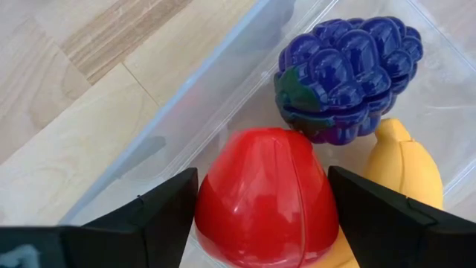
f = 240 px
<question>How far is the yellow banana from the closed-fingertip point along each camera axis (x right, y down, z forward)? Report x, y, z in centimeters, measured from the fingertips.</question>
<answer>[5.7, -0.4, -1.2]</answer>
